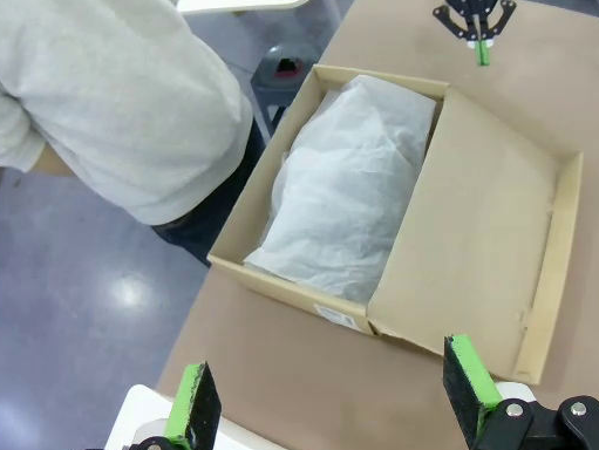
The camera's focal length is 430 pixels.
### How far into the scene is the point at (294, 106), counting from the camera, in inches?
~23.6 in

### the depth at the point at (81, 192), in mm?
~2305 mm

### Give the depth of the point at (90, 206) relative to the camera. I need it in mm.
~2225 mm

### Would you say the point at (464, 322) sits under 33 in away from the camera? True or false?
true

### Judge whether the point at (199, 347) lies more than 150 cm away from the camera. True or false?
false

